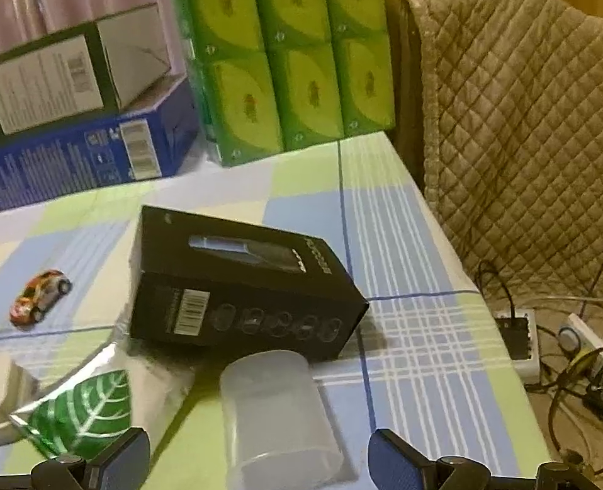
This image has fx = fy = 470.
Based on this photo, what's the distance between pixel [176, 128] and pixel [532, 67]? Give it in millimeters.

521

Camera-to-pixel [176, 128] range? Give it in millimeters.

579

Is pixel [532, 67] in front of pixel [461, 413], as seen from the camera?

Nope.

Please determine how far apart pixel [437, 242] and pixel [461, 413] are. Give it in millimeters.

176

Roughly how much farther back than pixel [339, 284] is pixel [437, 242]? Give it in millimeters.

107

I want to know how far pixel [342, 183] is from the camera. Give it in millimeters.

493

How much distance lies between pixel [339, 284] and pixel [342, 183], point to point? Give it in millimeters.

235

